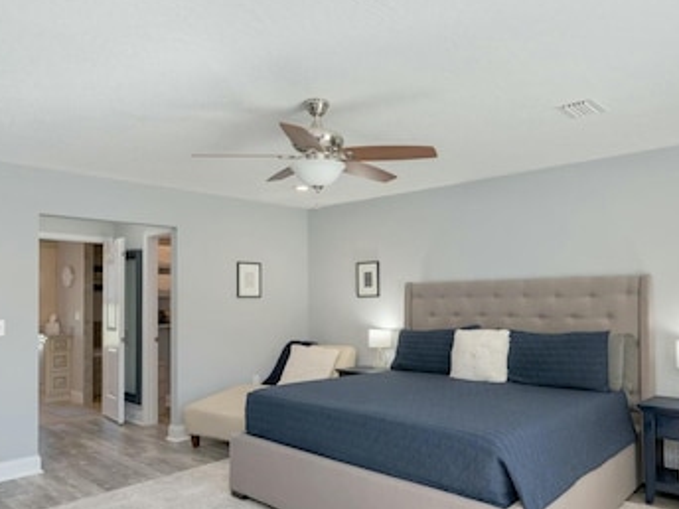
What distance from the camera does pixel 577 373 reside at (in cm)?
383

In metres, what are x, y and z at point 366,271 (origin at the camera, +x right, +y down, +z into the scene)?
(0.30, 0.22, 6.07)

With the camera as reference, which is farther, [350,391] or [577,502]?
[350,391]

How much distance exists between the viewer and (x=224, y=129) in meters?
3.67

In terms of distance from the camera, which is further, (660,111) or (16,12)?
(660,111)

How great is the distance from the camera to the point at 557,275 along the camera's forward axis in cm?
460

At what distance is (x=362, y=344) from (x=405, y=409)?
9.67 ft

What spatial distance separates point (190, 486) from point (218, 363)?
6.11 feet

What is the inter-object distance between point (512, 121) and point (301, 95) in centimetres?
137

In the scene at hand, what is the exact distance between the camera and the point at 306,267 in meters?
6.79

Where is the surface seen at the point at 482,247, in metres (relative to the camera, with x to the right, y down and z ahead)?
(1.33, -0.04, 5.13)

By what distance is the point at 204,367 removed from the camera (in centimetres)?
565

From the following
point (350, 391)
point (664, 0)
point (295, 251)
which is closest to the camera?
point (664, 0)

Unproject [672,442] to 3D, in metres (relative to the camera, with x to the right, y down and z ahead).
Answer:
(2.48, 1.42, 3.93)

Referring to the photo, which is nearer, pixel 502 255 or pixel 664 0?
pixel 664 0

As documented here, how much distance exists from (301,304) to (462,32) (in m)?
4.64

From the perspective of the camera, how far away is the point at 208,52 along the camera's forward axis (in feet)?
8.55

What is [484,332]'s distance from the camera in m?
4.53

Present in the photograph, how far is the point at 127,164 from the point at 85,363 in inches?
156

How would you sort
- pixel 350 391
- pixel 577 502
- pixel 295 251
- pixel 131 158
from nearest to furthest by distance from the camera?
pixel 577 502 → pixel 350 391 → pixel 131 158 → pixel 295 251

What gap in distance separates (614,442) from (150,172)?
4.19 meters

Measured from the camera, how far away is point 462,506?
2489mm

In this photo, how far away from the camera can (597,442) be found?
321cm
